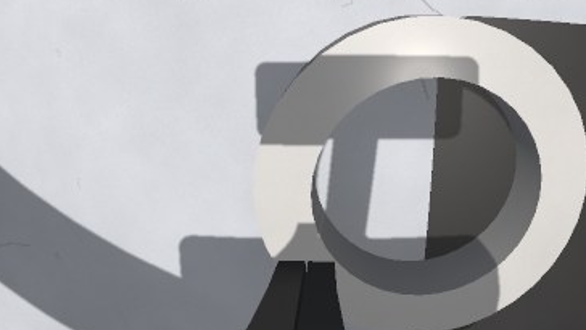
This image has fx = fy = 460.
**Question:** Gripper tips nearest to the roll of tape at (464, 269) or the point at (89, 287)?
**Answer:** roll of tape

